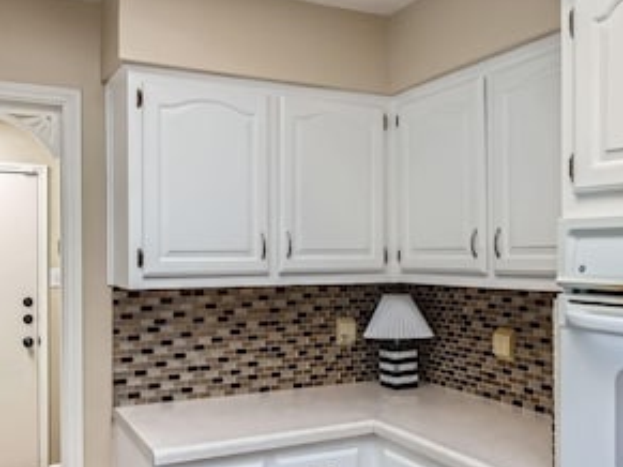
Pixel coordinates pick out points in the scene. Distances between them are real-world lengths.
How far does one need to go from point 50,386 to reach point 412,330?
263cm

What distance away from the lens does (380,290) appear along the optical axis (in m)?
2.99

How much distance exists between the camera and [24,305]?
405 cm

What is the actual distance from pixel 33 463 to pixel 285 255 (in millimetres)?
2775

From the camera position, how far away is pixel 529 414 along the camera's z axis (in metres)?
2.32

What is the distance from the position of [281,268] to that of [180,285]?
39 cm

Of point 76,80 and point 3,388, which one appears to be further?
point 3,388

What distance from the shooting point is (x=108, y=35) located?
232 centimetres

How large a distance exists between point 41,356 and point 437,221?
2.89 m

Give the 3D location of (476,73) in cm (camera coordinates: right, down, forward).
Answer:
(56, -55, 225)

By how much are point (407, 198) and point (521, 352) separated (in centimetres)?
71

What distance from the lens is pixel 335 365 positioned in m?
2.85

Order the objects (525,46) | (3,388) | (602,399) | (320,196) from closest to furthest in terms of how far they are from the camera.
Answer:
(602,399) < (525,46) < (320,196) < (3,388)

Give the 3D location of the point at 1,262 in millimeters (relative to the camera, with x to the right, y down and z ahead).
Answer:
(-1993, 185, 3991)

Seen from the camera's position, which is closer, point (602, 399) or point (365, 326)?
point (602, 399)

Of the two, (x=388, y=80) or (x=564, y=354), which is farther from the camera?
(x=388, y=80)

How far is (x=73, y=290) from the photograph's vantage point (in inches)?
93.5

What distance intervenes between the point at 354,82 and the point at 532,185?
0.87m

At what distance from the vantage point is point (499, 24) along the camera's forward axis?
83.3 inches

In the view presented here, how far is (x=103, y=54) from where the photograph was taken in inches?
94.9

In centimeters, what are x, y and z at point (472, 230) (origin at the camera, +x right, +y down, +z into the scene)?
(55, -1, 225)

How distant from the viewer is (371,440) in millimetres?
2219

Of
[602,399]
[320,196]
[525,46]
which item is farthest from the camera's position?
[320,196]
